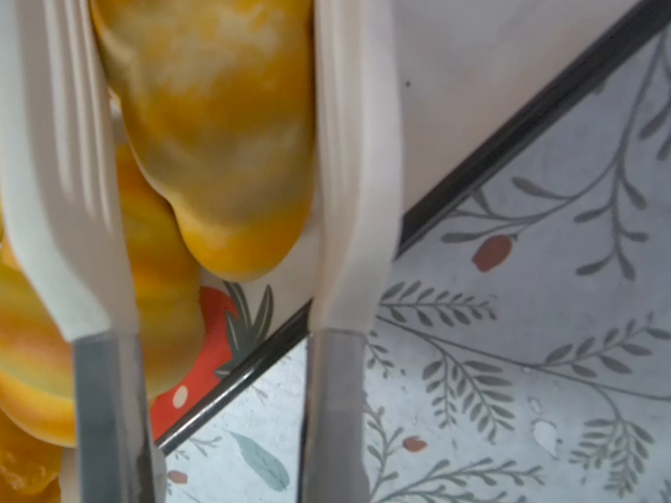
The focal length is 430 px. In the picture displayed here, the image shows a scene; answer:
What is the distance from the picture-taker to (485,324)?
5.46 inches

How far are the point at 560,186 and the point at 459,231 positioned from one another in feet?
0.085

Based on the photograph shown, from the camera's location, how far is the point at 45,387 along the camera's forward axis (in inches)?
3.72

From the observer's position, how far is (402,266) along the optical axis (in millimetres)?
137

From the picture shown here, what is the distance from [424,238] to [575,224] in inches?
1.45

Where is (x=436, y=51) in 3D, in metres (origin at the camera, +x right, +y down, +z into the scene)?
(0.025, -0.049, 0.123)

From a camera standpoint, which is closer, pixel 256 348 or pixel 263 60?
pixel 263 60

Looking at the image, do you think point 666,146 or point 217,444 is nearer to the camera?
point 666,146

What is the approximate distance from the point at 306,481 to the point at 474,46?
0.354 ft

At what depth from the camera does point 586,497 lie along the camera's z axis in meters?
0.146

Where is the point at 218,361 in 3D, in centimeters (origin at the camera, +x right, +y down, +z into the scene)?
(-3.8, 3.3, 13.4)

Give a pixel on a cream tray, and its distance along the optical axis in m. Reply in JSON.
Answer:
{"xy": [514, 11], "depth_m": 0.121}

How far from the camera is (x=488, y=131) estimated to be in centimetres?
12.5

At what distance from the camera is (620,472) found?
0.144 m

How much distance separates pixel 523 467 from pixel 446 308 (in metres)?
0.051

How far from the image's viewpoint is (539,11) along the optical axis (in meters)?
0.120

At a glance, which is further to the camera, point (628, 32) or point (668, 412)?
point (668, 412)

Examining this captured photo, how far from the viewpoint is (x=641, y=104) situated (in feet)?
0.418
